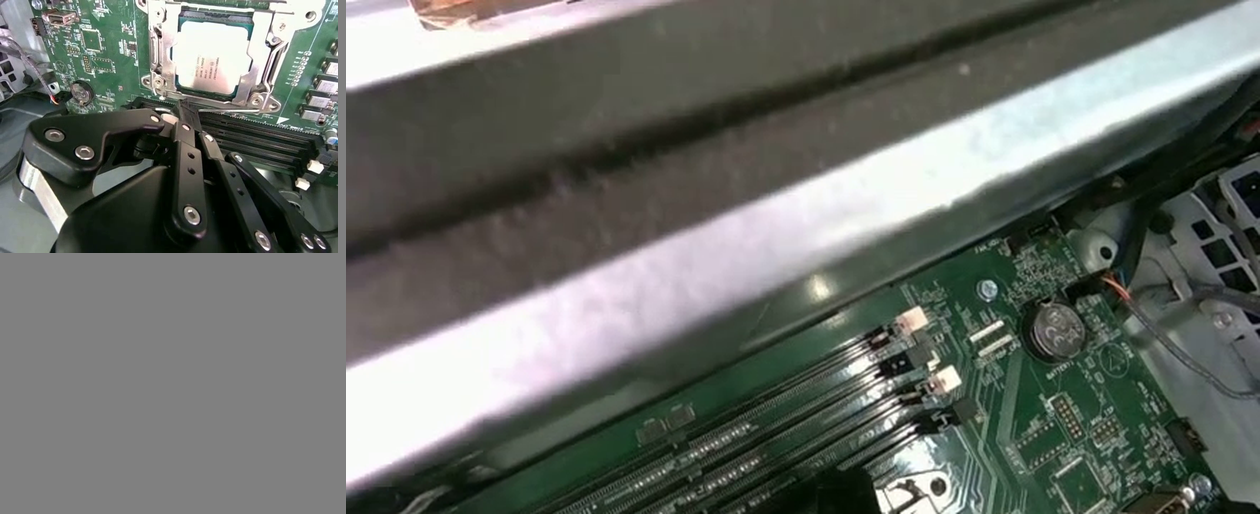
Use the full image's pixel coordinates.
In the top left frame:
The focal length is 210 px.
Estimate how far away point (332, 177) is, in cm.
16.1
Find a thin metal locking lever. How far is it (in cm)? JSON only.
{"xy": [232, 109], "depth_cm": 15.0}
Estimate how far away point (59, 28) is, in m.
0.163
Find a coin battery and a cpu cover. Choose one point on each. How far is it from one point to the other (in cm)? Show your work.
Coin battery: pixel (81, 92), depth ≈ 19.0 cm
Cpu cover: pixel (158, 57), depth ≈ 14.3 cm
Offset across the image ≈ 7.4 cm
Depth offset = 19.0 − 14.3 = 4.7 cm
Distance = √(offset across the image² + depth offset²) = √(7.4² + 4.7²) = 8.8 cm
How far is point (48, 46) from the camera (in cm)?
17.8
